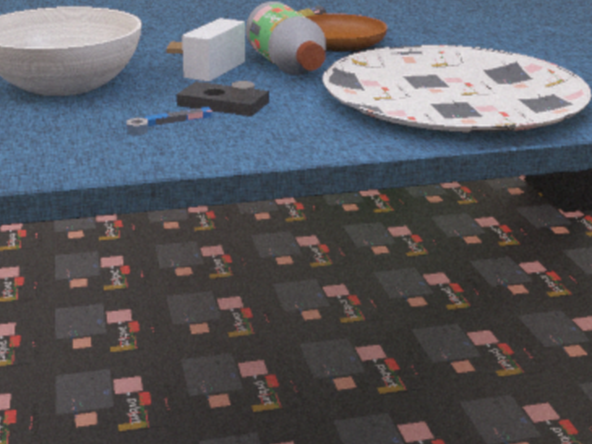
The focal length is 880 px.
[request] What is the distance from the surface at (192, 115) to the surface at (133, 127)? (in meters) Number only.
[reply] 0.067
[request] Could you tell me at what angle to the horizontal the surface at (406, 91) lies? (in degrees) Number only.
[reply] 0
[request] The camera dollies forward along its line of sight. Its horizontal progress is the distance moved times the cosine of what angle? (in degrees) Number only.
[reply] 27
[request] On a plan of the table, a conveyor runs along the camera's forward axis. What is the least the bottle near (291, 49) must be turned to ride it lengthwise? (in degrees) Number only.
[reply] 22
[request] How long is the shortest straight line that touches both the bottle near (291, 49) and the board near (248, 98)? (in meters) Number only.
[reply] 0.066
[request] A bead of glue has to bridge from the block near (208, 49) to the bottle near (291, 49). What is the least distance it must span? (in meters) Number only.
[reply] 0.009
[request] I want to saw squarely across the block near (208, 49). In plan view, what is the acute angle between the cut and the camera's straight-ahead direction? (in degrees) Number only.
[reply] 65
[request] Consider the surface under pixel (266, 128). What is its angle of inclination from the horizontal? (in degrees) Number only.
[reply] 0
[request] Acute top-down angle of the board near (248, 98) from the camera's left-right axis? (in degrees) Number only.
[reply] 21
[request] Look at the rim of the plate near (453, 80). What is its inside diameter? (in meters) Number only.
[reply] 0.271
